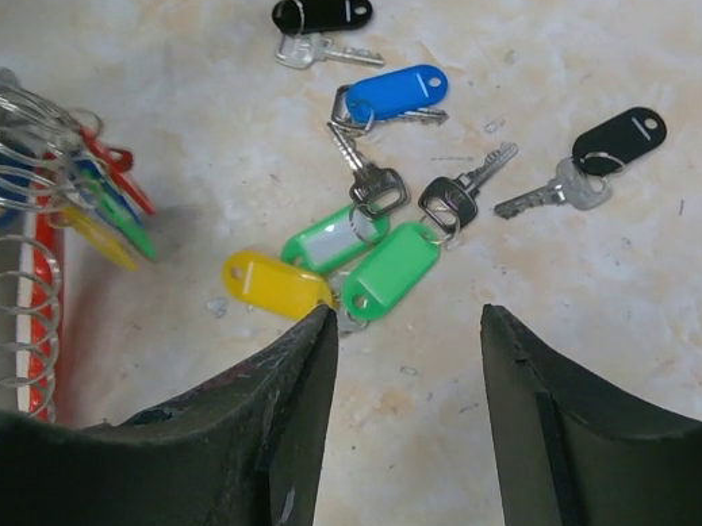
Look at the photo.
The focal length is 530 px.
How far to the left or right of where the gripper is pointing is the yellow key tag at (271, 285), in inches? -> Left by 2.3 in
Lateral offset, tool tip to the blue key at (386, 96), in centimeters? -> Left by 1.4 cm
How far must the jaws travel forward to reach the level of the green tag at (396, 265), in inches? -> About 2.2 in
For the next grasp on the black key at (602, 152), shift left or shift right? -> Right
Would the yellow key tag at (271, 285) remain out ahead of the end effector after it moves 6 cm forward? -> No
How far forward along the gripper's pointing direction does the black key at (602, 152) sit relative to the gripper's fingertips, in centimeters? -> About 10.2 cm
